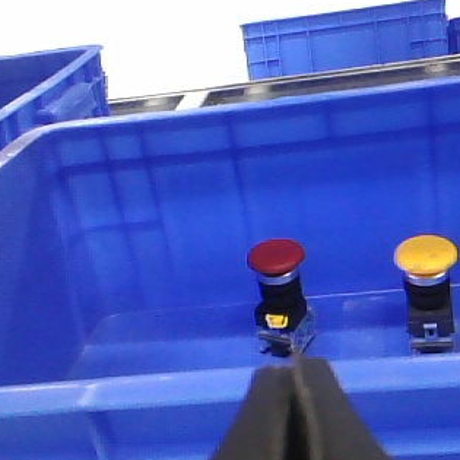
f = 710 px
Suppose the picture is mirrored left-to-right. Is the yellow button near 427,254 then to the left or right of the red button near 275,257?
left

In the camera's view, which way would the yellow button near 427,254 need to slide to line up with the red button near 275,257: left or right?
left

